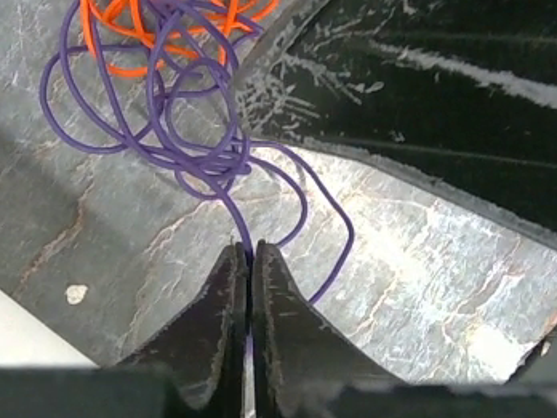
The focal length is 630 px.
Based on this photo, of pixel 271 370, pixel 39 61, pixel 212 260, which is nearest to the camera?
pixel 271 370

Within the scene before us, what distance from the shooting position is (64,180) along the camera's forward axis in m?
0.200

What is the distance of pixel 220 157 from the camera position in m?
0.209

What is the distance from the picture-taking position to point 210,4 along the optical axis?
19.8 centimetres

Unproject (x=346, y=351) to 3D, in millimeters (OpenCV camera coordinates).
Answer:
(9, 19, 87)

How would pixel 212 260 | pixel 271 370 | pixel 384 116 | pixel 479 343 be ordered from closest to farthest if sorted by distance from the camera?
pixel 271 370 < pixel 384 116 < pixel 212 260 < pixel 479 343

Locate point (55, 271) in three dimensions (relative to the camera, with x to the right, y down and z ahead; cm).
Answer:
(-7.3, 2.0, 20.3)

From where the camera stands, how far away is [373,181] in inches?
8.91

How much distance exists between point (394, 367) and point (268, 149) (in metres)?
0.096

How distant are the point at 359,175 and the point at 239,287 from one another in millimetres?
117

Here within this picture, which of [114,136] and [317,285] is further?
[317,285]

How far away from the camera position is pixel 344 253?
0.227 meters

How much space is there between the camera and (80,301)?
0.679 feet

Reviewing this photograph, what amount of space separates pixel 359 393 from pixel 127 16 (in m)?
0.183

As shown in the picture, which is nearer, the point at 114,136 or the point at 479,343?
the point at 114,136

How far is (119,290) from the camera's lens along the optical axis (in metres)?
0.210

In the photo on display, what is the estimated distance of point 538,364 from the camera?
0.839 feet

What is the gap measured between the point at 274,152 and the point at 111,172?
5.5 centimetres

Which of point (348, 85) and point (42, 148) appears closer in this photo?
point (348, 85)

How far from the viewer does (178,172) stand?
8.13 inches

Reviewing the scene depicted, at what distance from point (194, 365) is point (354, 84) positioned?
0.171 feet

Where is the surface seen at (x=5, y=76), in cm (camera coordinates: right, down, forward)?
(-8.5, -4.1, 19.0)

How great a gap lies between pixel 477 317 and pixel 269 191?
0.097 metres
